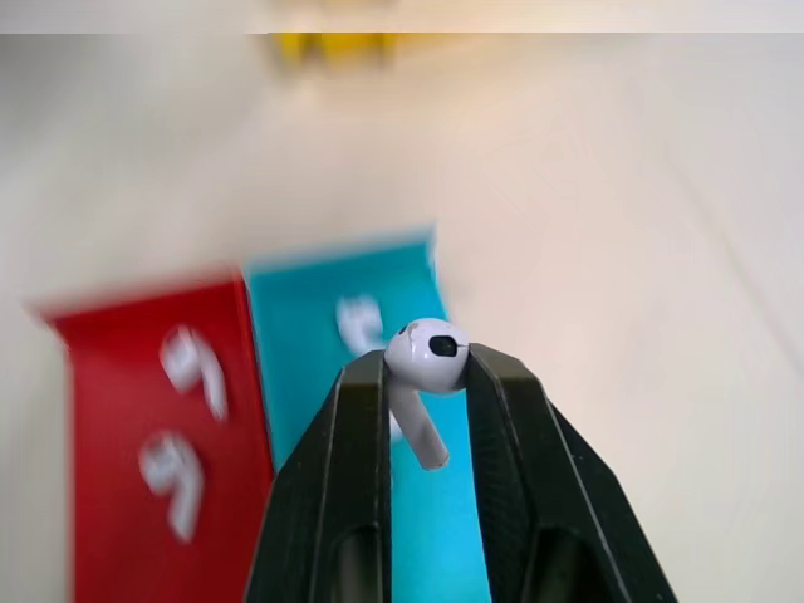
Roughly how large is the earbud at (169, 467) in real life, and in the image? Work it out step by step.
Real span ≈ 3.5 cm
Opposite edges: (153, 438), (197, 515)
Apparent span = √((197 - 153)² + (515 - 438)²) = 89 px
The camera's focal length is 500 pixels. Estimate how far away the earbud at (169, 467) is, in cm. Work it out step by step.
Depth = focal length × real span / apparent span = 500 × 3.5 / 89 = 19.7 cm
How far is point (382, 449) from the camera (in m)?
0.066
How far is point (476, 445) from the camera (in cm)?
8.7
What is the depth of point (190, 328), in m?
0.207
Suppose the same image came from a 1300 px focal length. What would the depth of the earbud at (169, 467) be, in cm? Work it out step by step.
Depth = focal length × real span / apparent span = 1300 × 3.5 / 89 = 51.1 cm
